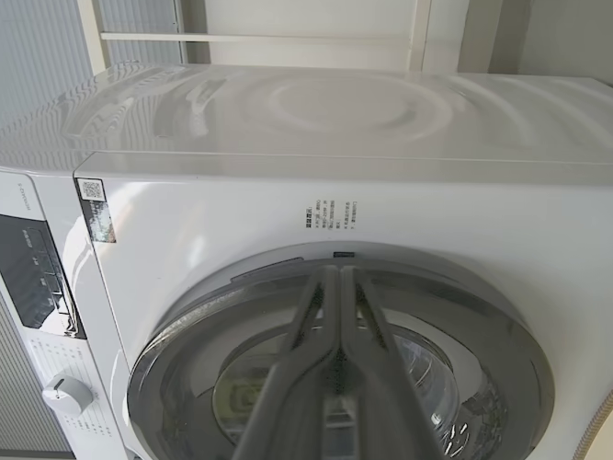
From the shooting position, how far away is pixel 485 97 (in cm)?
57.7

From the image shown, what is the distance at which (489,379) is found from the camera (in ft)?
1.57

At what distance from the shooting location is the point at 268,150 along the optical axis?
43.3cm

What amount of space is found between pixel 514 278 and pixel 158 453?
425 mm

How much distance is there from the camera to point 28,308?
0.49 m

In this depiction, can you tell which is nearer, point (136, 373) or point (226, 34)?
point (136, 373)

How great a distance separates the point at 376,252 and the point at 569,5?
0.68m

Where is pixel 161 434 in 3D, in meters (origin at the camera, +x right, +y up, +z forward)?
(-0.158, -0.222, 0.504)

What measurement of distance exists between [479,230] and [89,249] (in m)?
0.36

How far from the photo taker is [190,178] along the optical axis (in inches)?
15.28

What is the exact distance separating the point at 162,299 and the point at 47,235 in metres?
0.12

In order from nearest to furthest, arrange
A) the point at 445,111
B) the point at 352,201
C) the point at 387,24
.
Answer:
the point at 352,201, the point at 445,111, the point at 387,24

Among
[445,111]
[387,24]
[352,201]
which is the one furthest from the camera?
[387,24]

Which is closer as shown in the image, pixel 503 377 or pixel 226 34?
pixel 503 377

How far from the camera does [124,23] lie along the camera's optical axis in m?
1.07

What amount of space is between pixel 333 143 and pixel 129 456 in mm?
498

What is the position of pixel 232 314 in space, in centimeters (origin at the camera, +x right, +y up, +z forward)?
(-6.7, -7.7, 42.1)

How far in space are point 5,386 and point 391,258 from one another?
1949 mm

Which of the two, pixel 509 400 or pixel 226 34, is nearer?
pixel 509 400

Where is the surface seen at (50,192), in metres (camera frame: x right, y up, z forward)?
(-0.225, 0.033, 0.399)

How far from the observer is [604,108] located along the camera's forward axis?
559 mm

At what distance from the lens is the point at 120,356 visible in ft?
1.66

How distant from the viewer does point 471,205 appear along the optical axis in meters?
0.39
